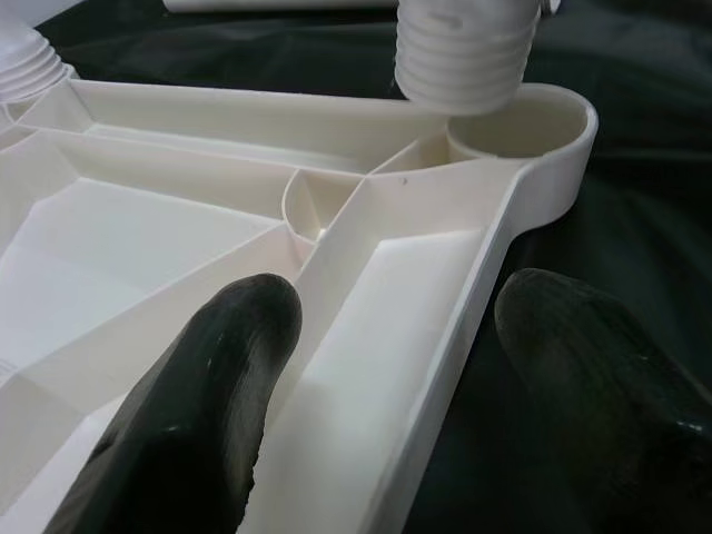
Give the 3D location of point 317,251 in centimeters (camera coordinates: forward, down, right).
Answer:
(15.6, -0.4, -1.6)

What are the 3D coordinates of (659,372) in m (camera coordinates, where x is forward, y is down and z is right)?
(0.060, 0.015, 0.040)

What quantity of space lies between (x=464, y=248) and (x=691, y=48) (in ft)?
0.76

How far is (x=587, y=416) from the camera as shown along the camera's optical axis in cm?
6.4

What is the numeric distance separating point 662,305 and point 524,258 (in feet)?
0.17

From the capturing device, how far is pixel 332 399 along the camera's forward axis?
14.1cm

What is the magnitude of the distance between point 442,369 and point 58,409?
129 mm

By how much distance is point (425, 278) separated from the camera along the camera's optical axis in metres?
0.17

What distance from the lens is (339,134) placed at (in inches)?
8.69

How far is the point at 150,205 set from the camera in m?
0.24

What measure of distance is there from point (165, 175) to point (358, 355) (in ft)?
0.50

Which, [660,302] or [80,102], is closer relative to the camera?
[660,302]

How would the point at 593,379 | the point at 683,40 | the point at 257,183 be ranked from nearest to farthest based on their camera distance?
the point at 593,379 < the point at 257,183 < the point at 683,40

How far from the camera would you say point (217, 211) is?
226 millimetres

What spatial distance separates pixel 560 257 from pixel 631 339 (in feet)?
0.40

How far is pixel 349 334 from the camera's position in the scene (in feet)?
0.52

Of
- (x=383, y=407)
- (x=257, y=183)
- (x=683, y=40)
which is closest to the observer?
(x=383, y=407)

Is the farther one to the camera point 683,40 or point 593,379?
point 683,40

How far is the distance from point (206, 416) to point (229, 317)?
0.02 metres

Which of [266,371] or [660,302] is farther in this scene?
[660,302]

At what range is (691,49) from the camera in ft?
0.90

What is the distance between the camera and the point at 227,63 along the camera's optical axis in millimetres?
357

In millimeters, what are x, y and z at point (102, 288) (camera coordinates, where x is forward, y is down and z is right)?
(206, 12, -121)
